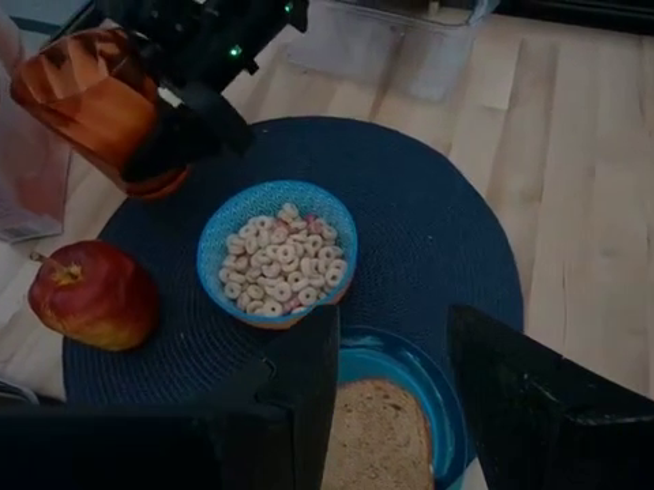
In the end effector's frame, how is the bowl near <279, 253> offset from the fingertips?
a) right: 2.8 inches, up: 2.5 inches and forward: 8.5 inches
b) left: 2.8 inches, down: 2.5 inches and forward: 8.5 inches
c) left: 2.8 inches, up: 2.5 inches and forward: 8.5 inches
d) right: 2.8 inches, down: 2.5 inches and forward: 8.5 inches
b
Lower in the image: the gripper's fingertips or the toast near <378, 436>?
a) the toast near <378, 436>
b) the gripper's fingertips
a
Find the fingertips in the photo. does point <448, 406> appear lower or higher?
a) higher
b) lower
b
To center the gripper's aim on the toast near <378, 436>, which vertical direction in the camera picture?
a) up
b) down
b
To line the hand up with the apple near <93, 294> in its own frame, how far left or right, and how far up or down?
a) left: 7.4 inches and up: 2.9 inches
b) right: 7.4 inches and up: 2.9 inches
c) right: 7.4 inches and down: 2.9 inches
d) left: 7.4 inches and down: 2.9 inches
d
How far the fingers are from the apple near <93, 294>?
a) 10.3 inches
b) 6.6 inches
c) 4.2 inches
a
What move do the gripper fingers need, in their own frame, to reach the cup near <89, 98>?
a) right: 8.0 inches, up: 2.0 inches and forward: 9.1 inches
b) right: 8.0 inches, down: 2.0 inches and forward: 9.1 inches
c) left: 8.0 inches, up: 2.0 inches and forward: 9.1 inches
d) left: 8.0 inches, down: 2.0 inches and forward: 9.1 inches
c
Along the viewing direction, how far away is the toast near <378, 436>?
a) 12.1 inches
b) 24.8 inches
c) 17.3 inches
a
